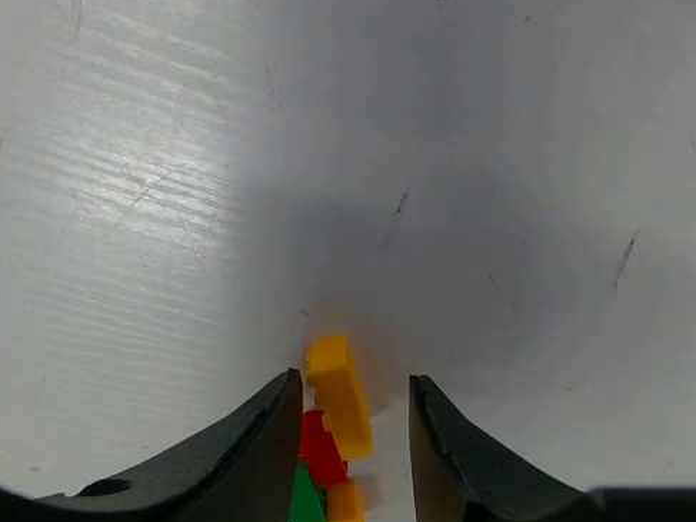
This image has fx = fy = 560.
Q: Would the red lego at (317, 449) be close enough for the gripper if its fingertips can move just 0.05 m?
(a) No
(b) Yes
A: (b) Yes
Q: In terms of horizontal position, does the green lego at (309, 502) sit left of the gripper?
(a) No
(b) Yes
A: (b) Yes
